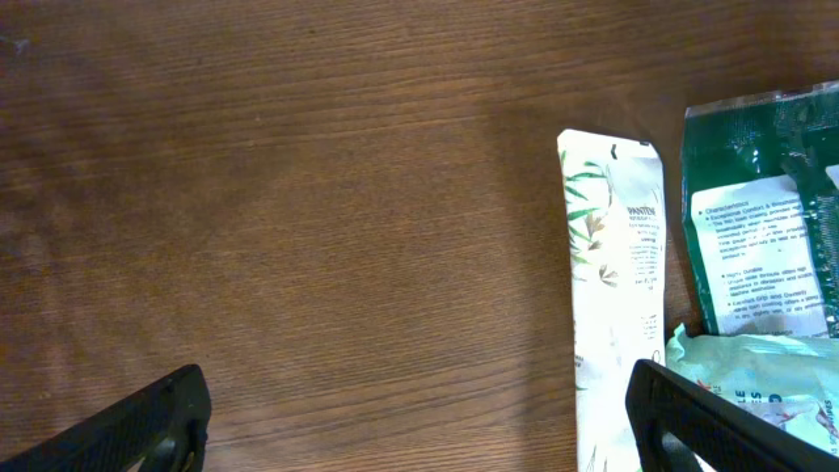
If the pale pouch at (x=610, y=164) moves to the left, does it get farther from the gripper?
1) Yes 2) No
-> 2
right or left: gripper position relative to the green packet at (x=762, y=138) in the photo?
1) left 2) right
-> 1
